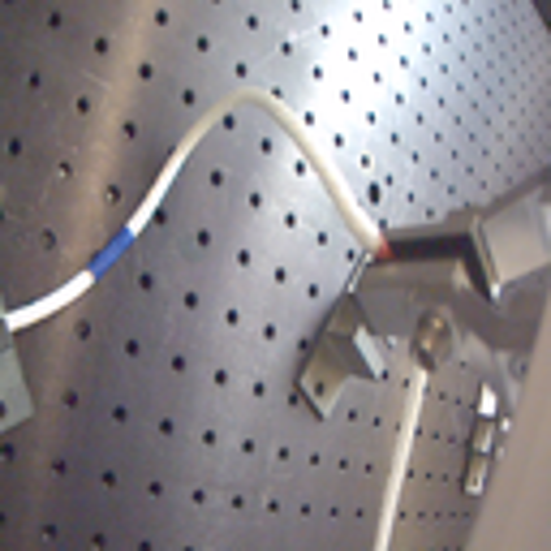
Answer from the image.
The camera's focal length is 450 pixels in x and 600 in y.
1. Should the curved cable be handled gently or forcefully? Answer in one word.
Gently
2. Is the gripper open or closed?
It isn't clear from this view whether the gripper is open or closed.
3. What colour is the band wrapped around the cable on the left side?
The band is blue.
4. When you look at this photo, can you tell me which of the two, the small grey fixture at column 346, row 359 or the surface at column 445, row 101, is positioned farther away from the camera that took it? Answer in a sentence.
Between the small grey fixture at column 346, row 359 and the surface at column 445, row 101, the object deeper in the scene is the surface at column 445, row 101.
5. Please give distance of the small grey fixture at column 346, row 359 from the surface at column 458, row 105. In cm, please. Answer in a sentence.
In the real scene, the small grey fixture at column 346, row 359 and the surface at column 458, row 105 are separated by 20.5 centimetres, point to point.
